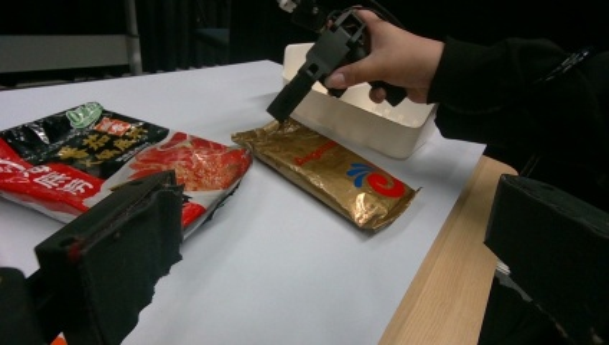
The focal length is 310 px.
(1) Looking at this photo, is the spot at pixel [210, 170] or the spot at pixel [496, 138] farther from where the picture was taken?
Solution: The spot at pixel [496, 138] is more distant.
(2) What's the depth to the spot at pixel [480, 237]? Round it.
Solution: Roughly 34 cm.
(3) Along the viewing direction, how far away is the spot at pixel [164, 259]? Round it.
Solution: Depth: 8 cm.
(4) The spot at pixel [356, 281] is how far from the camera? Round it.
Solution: 23 cm from the camera.
